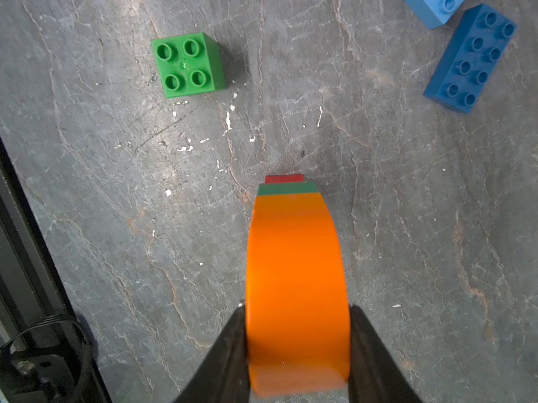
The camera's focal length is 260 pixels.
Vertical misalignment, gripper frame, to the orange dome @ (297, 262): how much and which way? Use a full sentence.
In the wrist camera image, the vertical offset of the orange dome @ (297, 262) from the gripper's pointing line is 1.0 in up.
